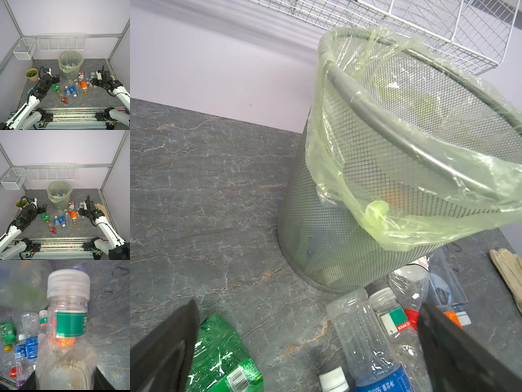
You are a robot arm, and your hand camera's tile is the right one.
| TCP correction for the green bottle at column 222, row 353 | Left by 9.0 cm, then down by 18.1 cm |
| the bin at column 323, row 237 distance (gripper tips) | 18.4 cm |
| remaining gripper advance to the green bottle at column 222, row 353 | 9.0 cm |
